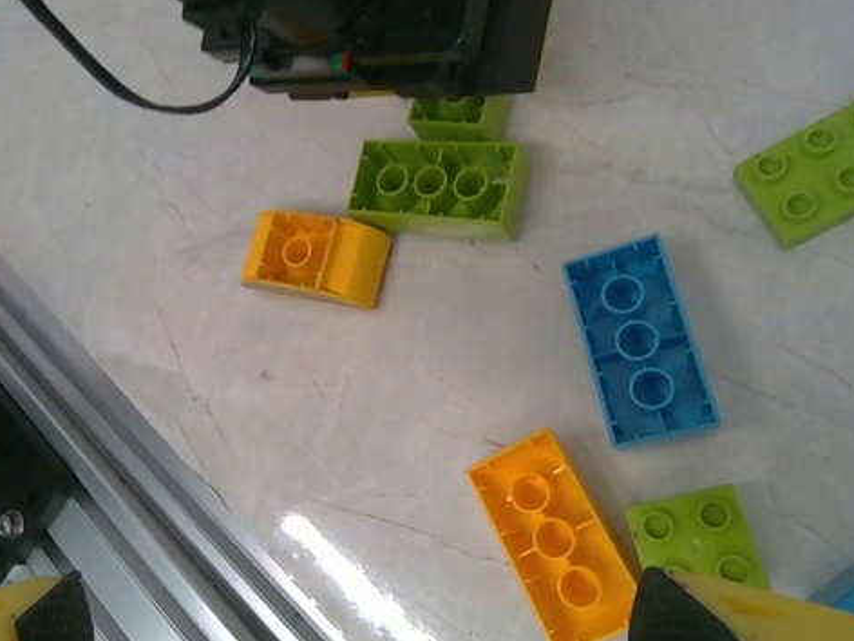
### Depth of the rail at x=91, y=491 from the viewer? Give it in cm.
Estimated at 33.8 centimeters.

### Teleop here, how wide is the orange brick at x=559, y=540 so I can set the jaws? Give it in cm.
3.2 centimeters or so.

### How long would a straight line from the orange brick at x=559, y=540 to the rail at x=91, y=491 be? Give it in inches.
approx 8.7 inches

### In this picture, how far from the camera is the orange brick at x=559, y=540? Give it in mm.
It's about 224 millimeters away.

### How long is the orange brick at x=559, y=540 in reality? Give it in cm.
6.4 centimeters end to end.

